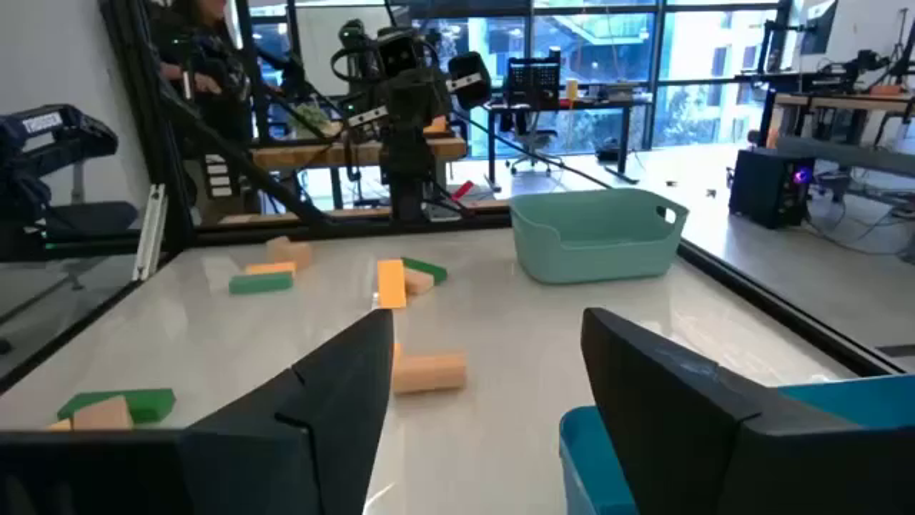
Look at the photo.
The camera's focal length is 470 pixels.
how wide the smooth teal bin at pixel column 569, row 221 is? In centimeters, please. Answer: 19.1cm.
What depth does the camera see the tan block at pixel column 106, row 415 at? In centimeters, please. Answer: 31.7cm.
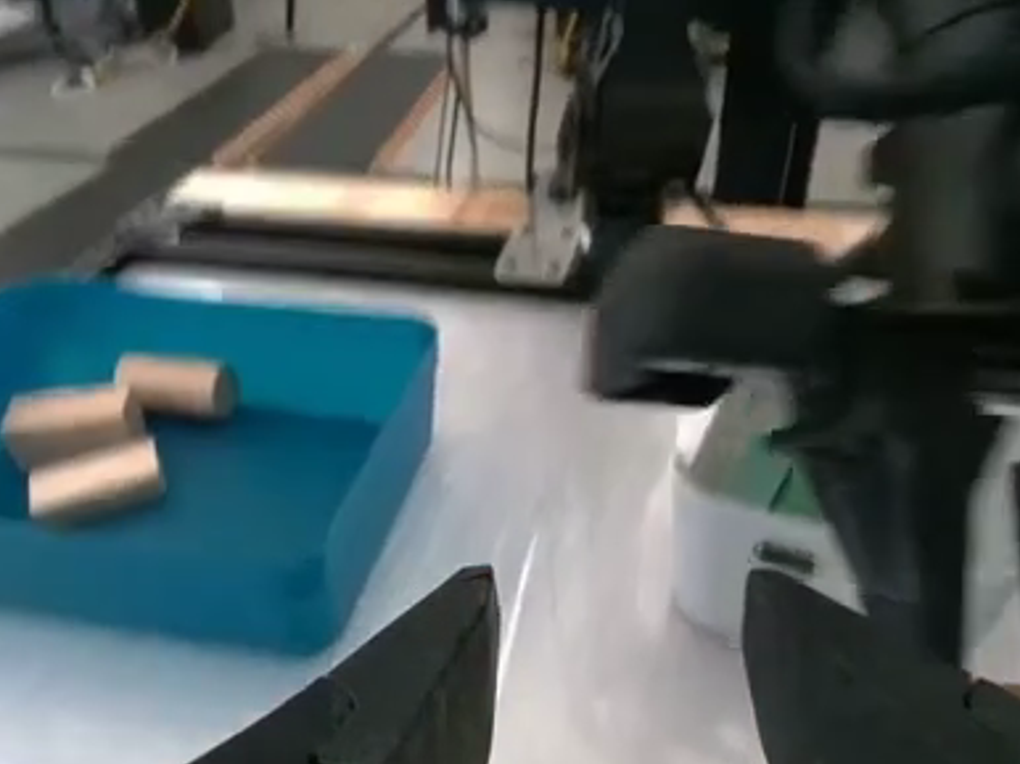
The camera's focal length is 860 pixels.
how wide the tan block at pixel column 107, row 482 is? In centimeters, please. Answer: 3.5cm.
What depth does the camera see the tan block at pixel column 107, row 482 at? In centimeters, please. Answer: 42.4cm.
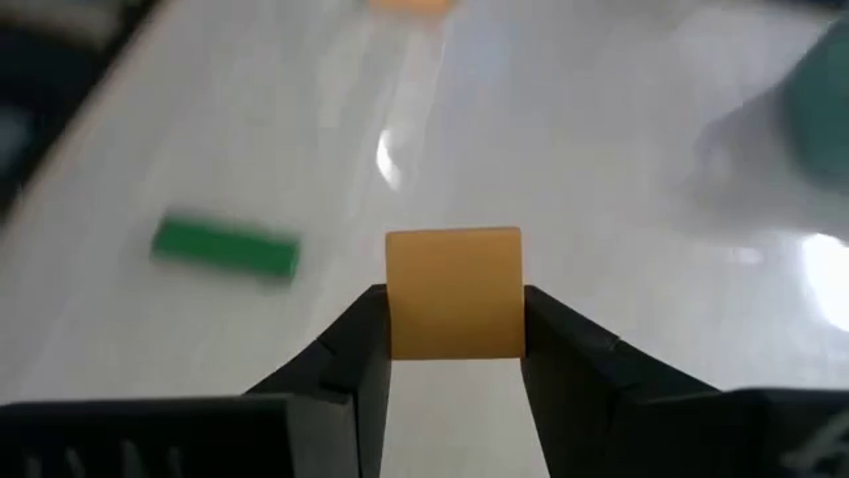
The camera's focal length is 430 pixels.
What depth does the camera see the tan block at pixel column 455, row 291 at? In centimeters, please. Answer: 9.0cm.
